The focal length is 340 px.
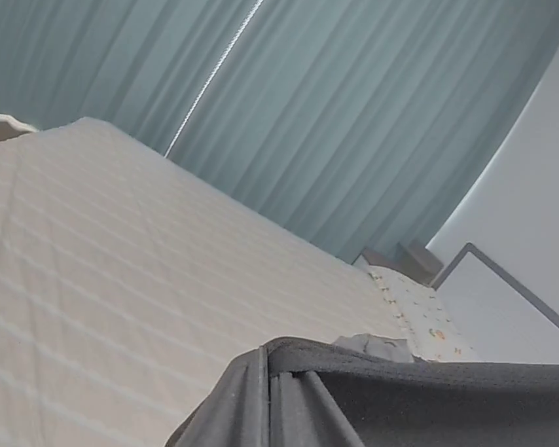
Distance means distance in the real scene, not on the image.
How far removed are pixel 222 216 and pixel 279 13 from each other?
41.12 inches

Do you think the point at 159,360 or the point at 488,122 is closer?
the point at 159,360

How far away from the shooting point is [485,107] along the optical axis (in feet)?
5.871

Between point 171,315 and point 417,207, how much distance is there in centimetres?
173.1

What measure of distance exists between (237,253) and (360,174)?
1036 mm

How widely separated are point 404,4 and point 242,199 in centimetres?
137.6

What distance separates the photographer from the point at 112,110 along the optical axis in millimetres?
1578

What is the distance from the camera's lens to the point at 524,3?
1547 millimetres

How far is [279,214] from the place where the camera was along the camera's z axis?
1902mm

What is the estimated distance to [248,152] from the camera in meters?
1.747

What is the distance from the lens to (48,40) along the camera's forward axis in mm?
1391

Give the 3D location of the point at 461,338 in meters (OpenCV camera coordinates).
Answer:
(0.796, 0.516, 1.372)

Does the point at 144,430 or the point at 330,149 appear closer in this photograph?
the point at 144,430

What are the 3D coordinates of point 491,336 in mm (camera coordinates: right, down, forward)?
(968, 537, 1392)

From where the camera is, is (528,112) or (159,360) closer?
(159,360)

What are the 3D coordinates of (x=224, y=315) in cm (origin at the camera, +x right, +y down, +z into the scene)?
(-12.8, 21.7, 78.1)

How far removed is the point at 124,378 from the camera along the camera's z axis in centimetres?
48.2

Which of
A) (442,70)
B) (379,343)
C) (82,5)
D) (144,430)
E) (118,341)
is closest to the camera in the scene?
(144,430)

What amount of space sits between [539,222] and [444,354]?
0.847 meters

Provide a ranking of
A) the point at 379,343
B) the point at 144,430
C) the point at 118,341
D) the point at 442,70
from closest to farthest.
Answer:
1. the point at 144,430
2. the point at 118,341
3. the point at 379,343
4. the point at 442,70

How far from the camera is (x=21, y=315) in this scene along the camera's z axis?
17.31 inches

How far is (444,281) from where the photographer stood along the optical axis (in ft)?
5.956

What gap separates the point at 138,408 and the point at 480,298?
5.354 ft
